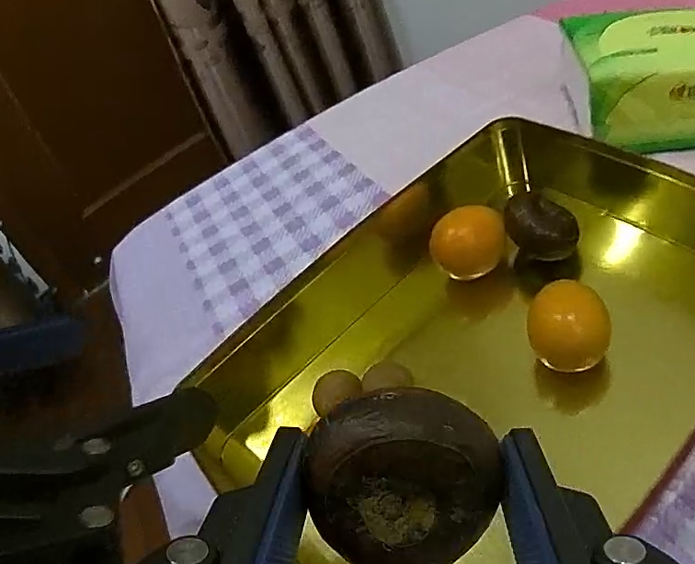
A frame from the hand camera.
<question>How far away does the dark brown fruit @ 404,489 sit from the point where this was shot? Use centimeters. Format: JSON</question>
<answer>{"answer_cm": 10.2}</answer>
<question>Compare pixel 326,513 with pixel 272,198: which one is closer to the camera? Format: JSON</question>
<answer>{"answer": "pixel 326,513"}</answer>
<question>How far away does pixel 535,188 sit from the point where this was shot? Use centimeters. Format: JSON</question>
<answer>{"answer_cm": 30.9}</answer>
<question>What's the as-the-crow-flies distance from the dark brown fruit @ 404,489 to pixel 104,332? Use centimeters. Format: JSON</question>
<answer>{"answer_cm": 132.7}</answer>
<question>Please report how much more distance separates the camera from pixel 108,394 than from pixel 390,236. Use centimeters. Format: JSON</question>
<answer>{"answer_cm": 85.2}</answer>
